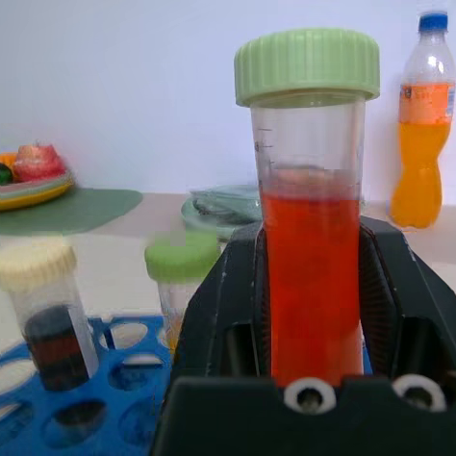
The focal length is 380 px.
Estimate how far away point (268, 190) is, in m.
0.09
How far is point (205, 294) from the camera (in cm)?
7.1
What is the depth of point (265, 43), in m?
0.07
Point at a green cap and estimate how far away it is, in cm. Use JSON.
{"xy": [300, 58], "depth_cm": 6.9}
